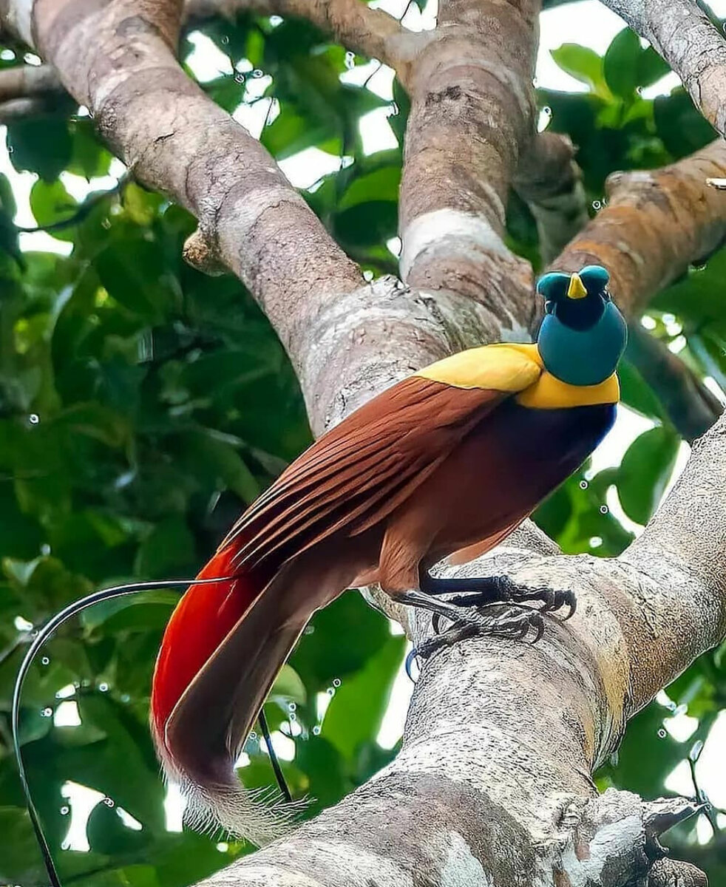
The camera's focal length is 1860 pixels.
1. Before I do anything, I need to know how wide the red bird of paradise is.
12.0 cm
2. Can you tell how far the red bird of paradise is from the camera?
86.4 cm
